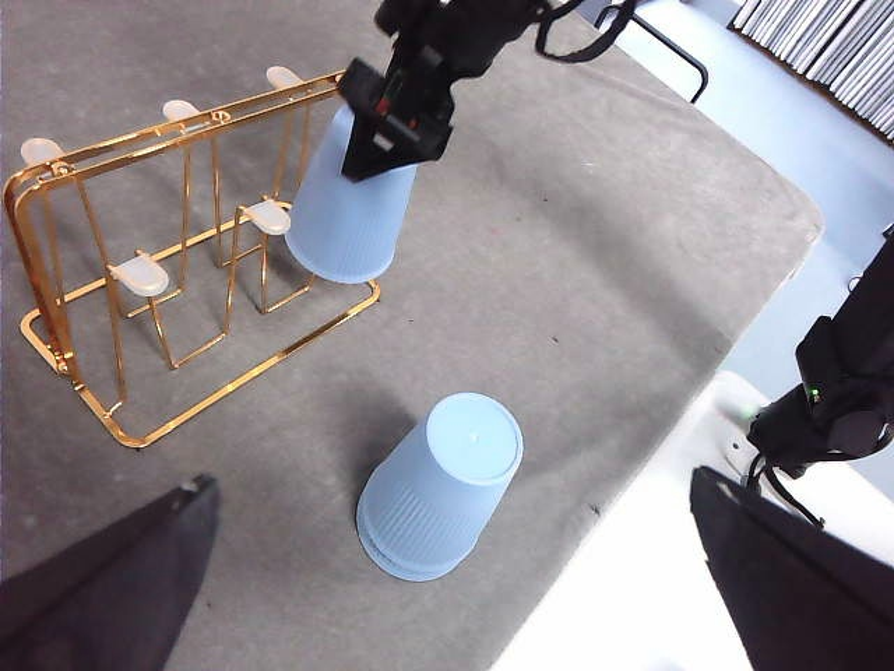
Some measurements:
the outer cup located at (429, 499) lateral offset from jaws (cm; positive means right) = -1.7
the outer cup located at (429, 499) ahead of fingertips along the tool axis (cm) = 19.3
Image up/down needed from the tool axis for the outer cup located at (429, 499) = down
